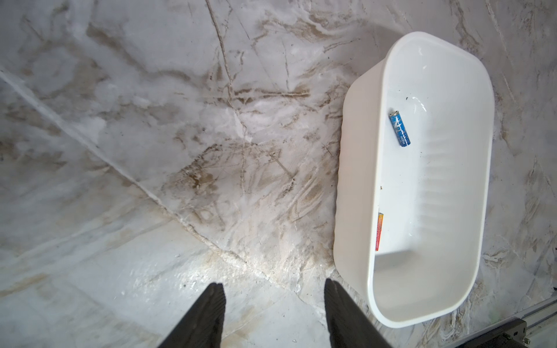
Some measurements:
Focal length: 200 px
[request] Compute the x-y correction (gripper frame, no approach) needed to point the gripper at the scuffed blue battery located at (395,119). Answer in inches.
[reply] Shift 5.8 inches to the right and 1.7 inches up.
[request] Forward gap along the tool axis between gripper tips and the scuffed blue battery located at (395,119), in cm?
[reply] 18.2 centimeters from the fingertips.
